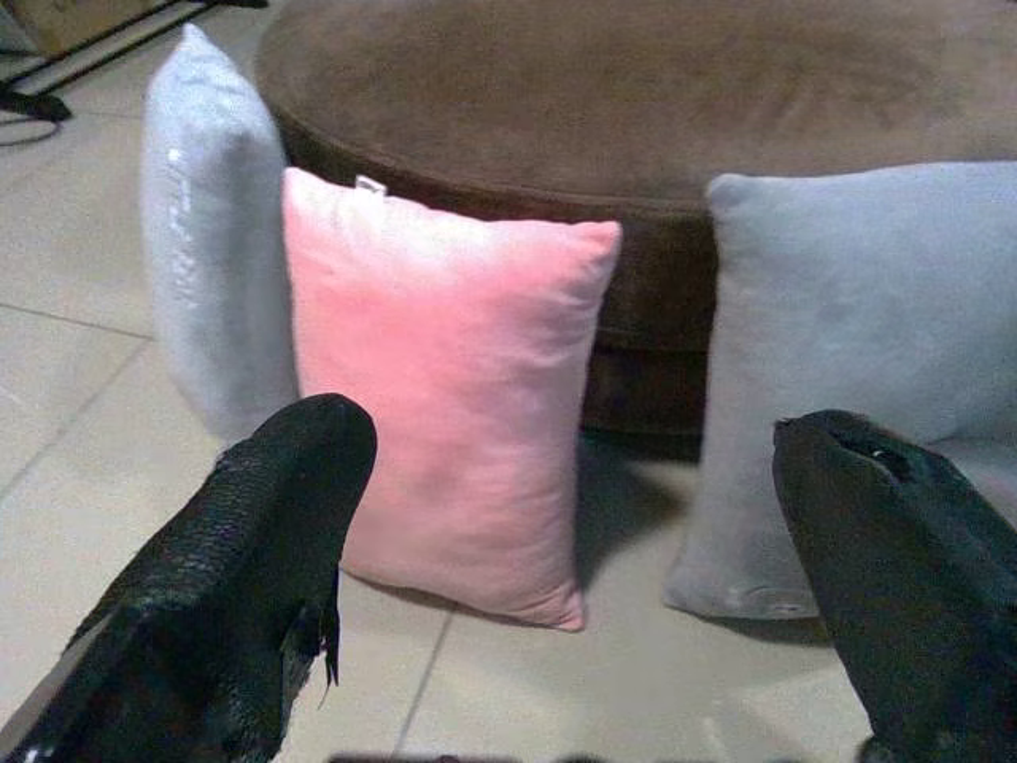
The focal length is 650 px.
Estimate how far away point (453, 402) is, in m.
0.47
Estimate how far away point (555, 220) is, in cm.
46.6
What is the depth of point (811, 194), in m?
0.37
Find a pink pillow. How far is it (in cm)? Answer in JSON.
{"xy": [450, 321], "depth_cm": 43.7}
